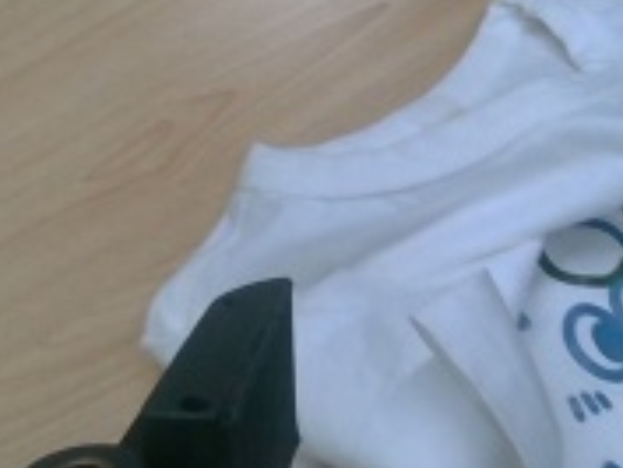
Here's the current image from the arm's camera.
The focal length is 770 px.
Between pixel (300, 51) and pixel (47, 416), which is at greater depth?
Pixel (300, 51).
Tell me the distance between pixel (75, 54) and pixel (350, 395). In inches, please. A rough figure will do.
Approximately 7 in.
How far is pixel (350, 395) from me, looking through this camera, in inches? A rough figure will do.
Approximately 8 in.
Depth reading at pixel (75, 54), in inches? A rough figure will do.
Approximately 12 in.
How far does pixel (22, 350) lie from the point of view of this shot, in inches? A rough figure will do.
Approximately 9 in.
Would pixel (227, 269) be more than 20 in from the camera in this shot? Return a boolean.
False
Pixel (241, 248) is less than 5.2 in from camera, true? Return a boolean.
False
